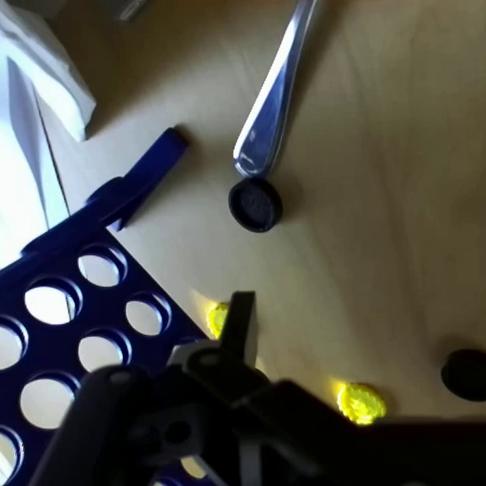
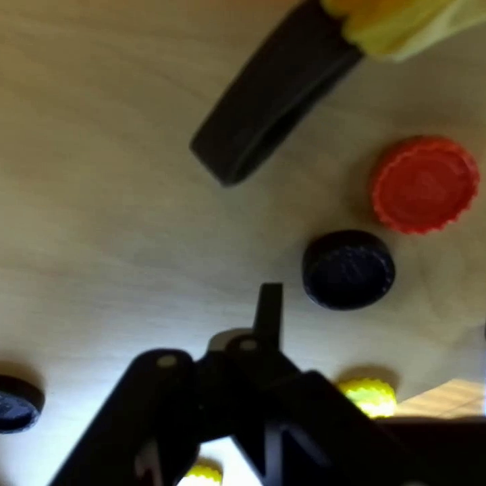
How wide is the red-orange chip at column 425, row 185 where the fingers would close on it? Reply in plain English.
Width-wise, the red-orange chip at column 425, row 185 comes in at 3.3 cm.
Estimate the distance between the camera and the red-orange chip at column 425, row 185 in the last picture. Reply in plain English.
The depth at the red-orange chip at column 425, row 185 in the last picture is 14.7 cm.
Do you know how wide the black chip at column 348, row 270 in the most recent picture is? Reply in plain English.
Measured across, the black chip at column 348, row 270 in the most recent picture comes to 3.0 cm.
